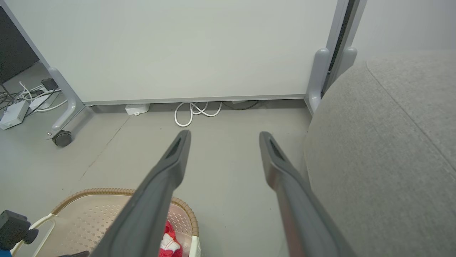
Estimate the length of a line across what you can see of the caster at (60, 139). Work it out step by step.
Actual span ≈ 6.8 cm
Edges: (56, 145), (69, 131)
Span in the image = √((69 − 56)² + (145 − 131)²) = 19 px
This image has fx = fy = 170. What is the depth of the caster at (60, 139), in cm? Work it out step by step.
Depth = focal length × actual span / span in the image = 170 × 6.8 / 19 = 60.8 cm
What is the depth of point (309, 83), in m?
0.61
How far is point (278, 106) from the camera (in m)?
0.73
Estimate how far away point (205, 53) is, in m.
0.56
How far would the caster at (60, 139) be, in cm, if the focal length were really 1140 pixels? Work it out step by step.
Depth = focal length × actual span / span in the image = 1140 × 6.8 / 19 = 408.0 cm
